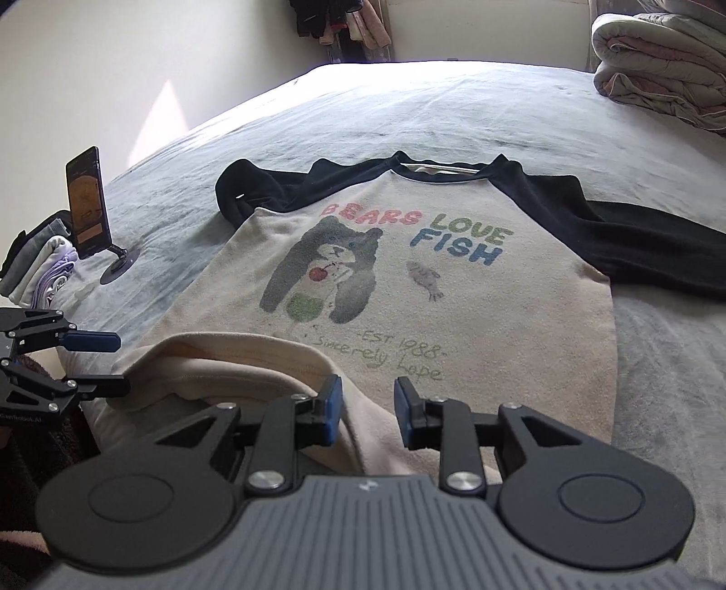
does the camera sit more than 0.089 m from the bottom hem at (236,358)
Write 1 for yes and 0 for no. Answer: 1
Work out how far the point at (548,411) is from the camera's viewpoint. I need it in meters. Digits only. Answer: 0.169
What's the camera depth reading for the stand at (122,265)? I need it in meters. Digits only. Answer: 0.428
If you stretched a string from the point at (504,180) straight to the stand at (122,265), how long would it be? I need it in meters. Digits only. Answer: 0.557
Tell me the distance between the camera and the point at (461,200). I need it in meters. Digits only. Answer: 0.342
